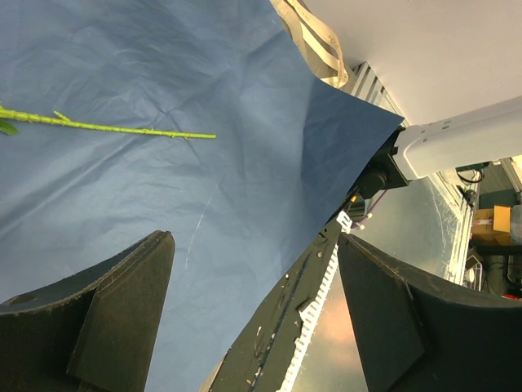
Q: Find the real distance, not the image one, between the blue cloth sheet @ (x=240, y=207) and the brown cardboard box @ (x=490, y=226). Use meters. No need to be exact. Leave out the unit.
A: 3.05
